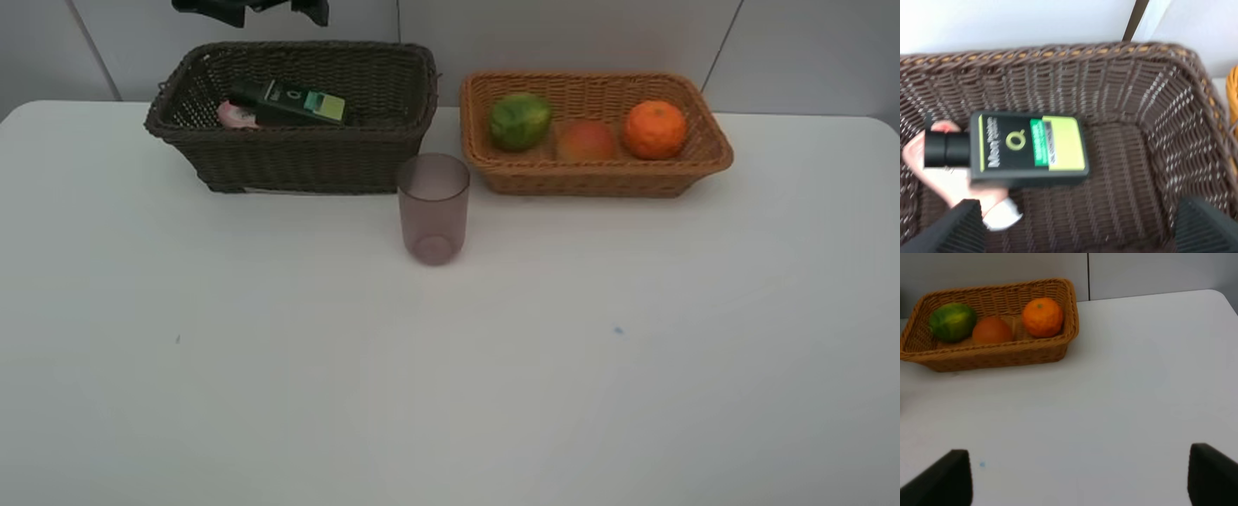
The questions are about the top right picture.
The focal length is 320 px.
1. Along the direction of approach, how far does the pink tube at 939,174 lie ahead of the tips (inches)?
approximately 5.4 in
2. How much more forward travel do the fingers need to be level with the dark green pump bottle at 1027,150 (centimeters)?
approximately 13.8 cm
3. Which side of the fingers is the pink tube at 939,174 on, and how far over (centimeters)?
11.5 cm to the left
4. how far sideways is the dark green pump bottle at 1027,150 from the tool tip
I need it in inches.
1.6 in to the left
